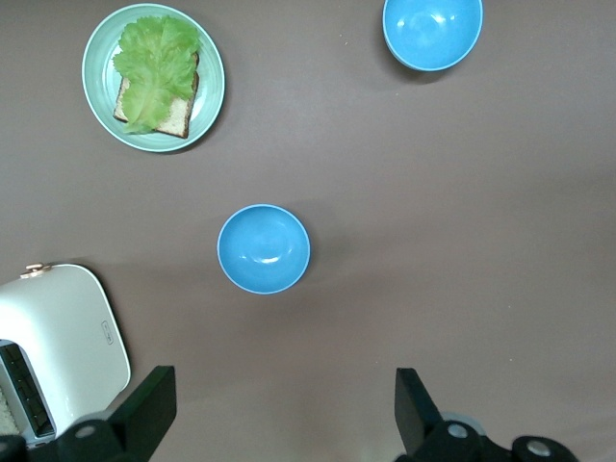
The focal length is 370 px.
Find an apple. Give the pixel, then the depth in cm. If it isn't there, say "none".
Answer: none
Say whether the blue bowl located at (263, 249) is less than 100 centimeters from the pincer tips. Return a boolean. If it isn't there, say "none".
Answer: True
